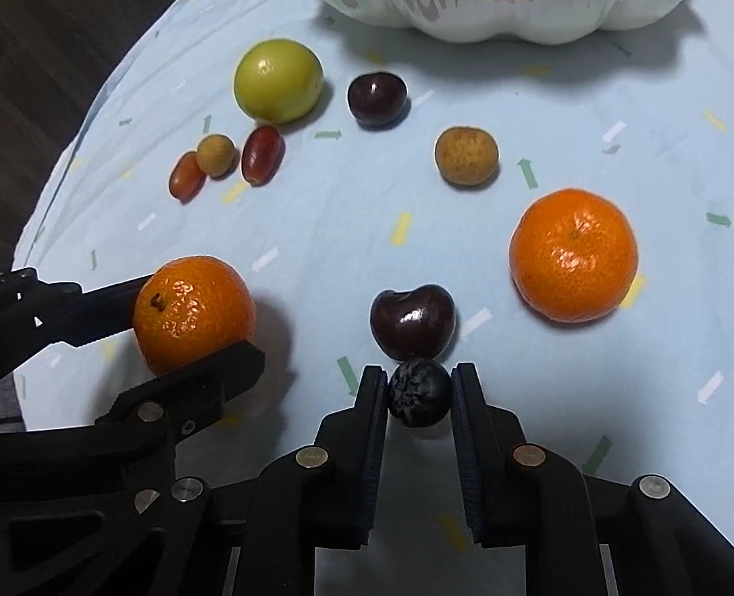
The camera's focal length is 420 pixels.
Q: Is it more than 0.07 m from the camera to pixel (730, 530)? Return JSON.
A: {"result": true}
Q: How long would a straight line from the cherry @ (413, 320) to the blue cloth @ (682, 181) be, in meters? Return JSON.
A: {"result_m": 0.135}
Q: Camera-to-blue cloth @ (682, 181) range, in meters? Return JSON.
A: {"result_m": 0.140}
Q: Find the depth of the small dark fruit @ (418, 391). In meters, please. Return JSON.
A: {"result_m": 0.116}
